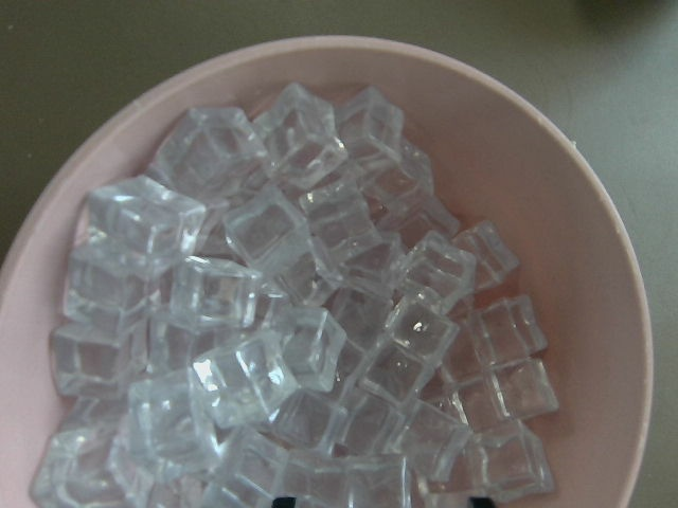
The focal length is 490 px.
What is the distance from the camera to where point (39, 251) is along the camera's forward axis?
0.124 m

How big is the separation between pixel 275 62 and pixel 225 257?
6.9 cm

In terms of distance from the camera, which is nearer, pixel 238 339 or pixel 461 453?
pixel 238 339

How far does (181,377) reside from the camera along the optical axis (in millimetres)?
155

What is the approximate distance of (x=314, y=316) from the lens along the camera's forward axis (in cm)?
18.3

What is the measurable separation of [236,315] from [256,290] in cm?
1.2

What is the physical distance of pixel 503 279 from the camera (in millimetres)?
212

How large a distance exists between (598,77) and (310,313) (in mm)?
227

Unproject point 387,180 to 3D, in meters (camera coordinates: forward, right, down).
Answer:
(0.184, 0.018, -0.027)

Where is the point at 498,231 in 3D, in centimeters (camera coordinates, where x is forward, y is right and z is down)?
(20.9, 6.7, -0.9)

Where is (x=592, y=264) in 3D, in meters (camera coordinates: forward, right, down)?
(0.180, 0.093, 0.004)

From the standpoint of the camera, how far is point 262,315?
179 mm

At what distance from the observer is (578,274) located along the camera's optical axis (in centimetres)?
18.7

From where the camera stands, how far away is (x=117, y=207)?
5.33 inches

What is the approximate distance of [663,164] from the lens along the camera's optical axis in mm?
298

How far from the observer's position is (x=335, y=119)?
16.6cm

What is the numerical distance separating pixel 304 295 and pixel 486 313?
3.17 inches

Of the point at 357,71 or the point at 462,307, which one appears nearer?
the point at 357,71

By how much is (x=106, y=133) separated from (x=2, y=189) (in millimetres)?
111

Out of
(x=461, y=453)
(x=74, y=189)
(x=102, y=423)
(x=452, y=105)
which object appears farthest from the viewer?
(x=461, y=453)

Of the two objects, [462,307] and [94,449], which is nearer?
[94,449]

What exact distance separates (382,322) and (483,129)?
8.5 centimetres

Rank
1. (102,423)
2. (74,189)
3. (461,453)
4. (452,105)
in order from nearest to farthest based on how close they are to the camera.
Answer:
1. (74,189)
2. (102,423)
3. (452,105)
4. (461,453)
